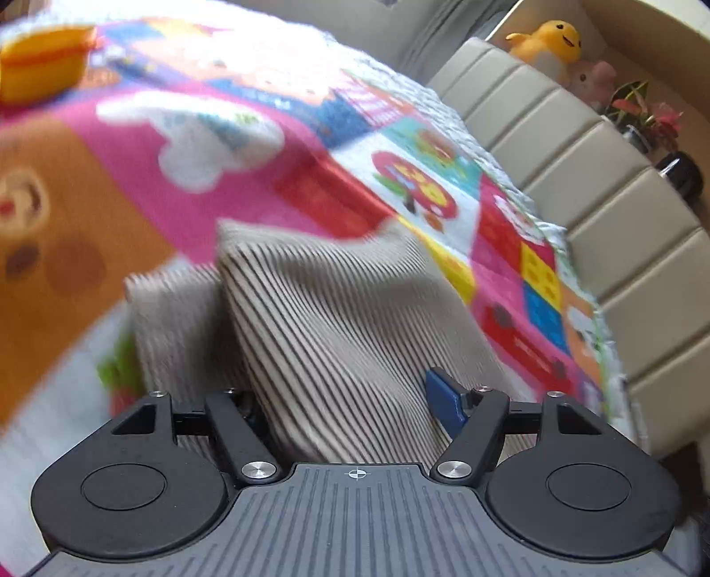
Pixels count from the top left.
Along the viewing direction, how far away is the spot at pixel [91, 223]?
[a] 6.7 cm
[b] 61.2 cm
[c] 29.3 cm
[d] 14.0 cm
d
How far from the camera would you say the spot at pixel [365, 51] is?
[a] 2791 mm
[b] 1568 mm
b
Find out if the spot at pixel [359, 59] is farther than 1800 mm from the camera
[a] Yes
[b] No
b
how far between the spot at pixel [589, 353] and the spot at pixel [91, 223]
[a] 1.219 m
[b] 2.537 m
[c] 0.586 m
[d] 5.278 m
c
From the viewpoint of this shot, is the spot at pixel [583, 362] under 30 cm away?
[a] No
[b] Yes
a
